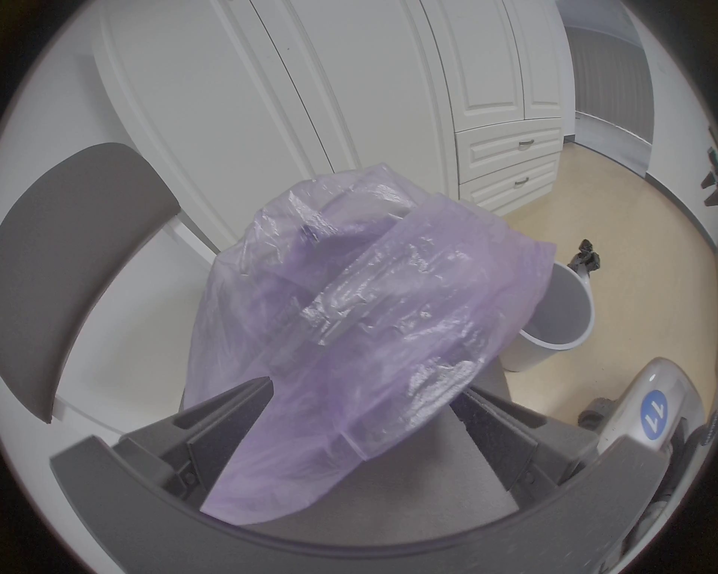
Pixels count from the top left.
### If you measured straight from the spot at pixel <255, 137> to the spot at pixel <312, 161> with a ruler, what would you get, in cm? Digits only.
15.1

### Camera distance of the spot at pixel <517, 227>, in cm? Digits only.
71.7

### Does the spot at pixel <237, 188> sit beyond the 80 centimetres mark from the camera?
no

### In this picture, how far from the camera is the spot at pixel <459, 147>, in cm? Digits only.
49.5

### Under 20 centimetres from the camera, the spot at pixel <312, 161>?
no

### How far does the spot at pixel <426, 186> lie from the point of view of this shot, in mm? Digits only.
574

